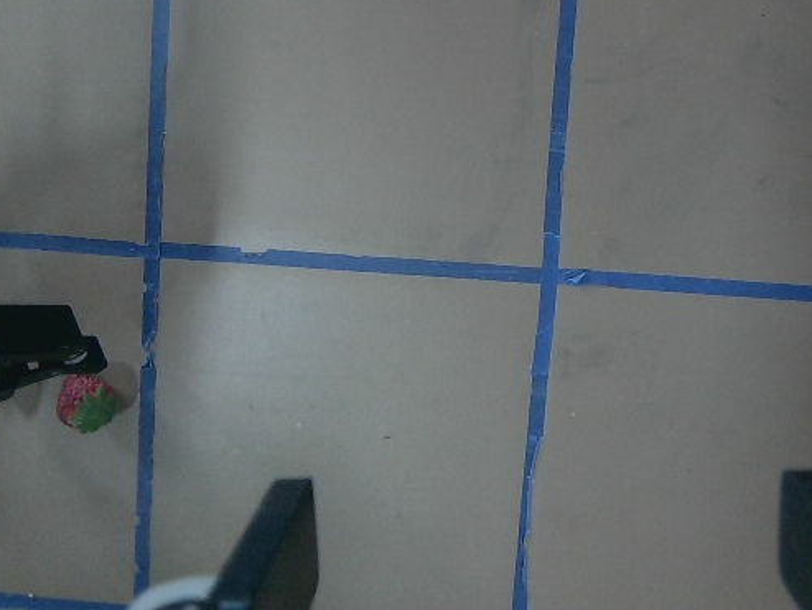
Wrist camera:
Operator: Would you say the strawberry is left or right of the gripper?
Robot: Left
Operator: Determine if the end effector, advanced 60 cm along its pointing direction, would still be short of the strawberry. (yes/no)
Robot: No
